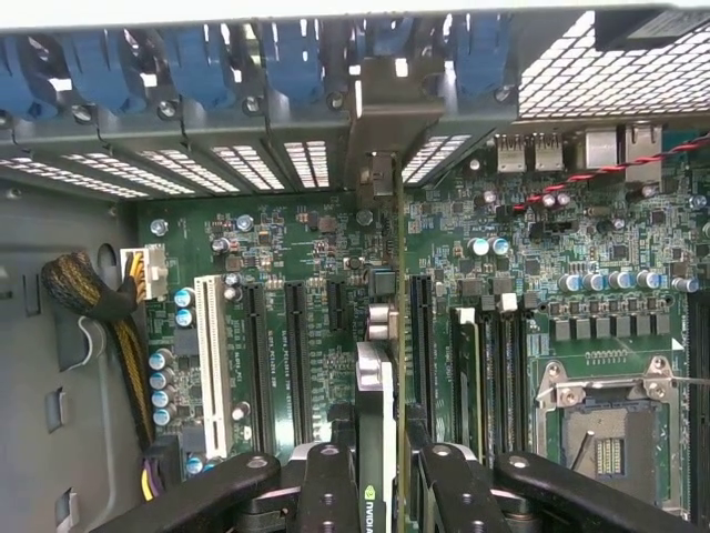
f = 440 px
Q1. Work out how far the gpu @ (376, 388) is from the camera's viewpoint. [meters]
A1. 0.136 m

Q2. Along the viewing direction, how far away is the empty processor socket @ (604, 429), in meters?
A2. 0.224 m

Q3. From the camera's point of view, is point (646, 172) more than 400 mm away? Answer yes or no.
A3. No

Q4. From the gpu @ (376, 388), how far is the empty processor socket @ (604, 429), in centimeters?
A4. 15.7 cm

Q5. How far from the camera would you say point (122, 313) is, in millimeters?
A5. 161 mm

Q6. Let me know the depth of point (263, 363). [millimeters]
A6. 216 mm

